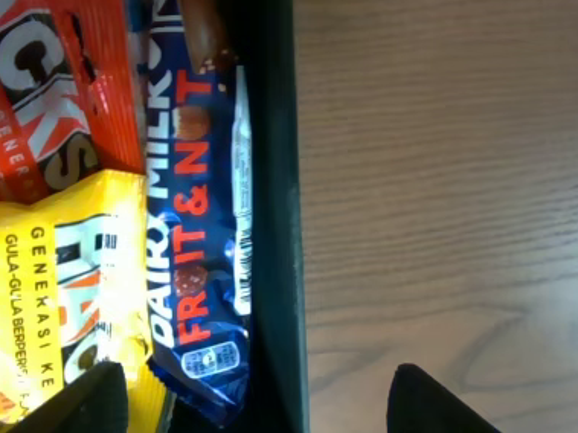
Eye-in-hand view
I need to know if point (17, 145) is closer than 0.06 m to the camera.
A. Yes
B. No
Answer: B
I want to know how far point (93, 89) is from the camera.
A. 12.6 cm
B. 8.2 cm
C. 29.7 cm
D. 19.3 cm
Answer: A
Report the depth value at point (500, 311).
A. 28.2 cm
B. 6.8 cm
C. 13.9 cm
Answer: A
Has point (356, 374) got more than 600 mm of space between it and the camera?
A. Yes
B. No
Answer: B
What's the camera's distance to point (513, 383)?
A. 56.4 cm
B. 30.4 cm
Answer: B
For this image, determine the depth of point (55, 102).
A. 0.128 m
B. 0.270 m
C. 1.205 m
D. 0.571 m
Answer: A
